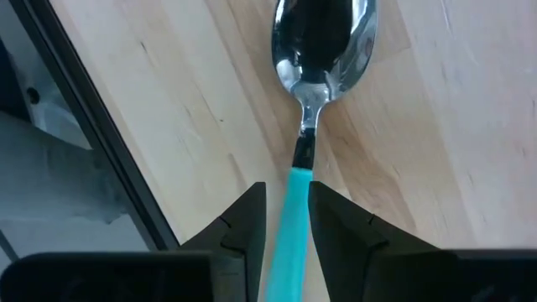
Aligning the TCP with the spoon requires a shift to the right.
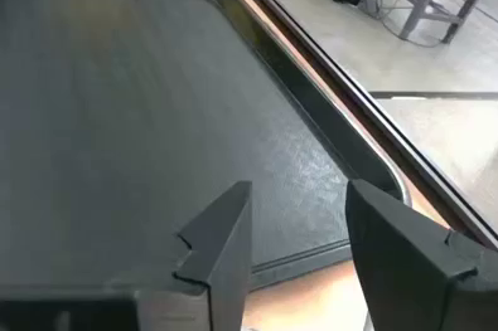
Aligning the TCP with the tray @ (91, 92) requires a shift to the left.
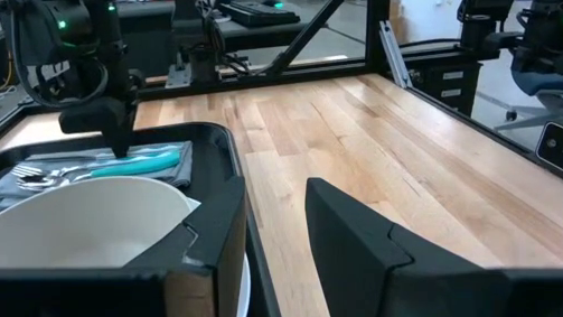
Aligning the TCP with the cloth @ (5, 194) requires a shift to the left.
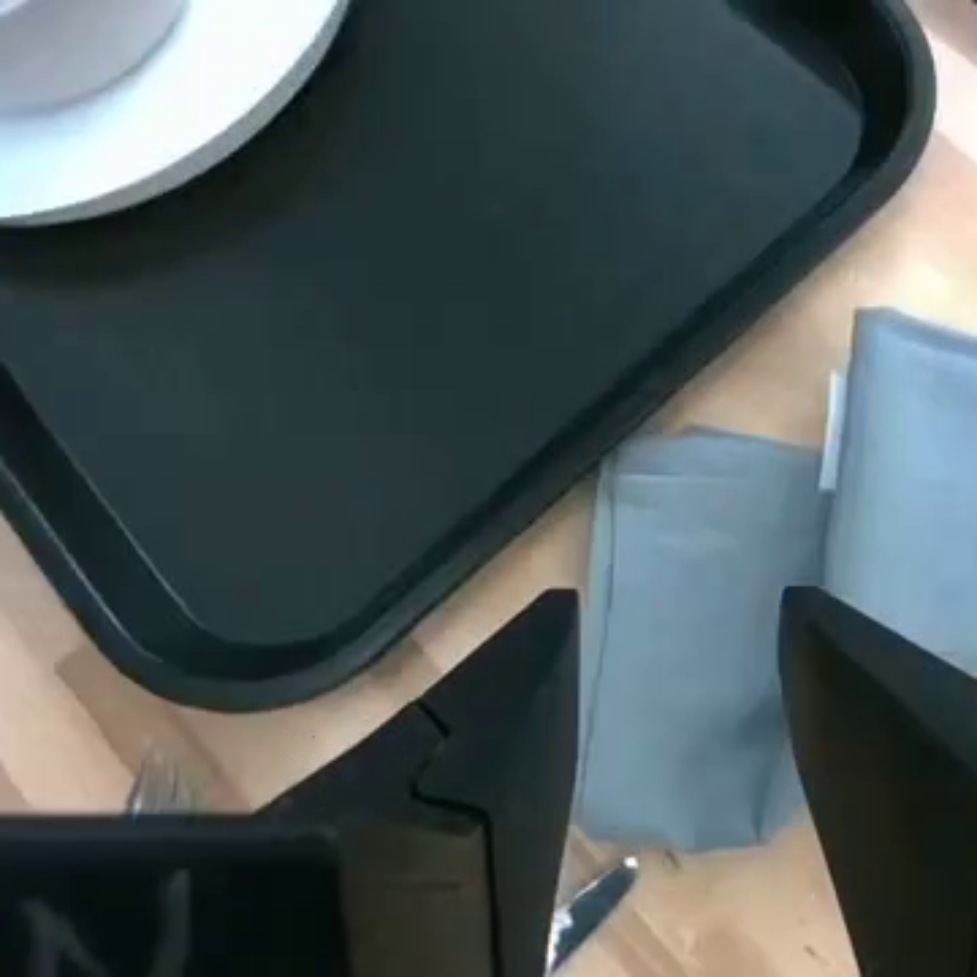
Aligning the TCP with the grey cloth @ (706, 497) requires a shift to the right.
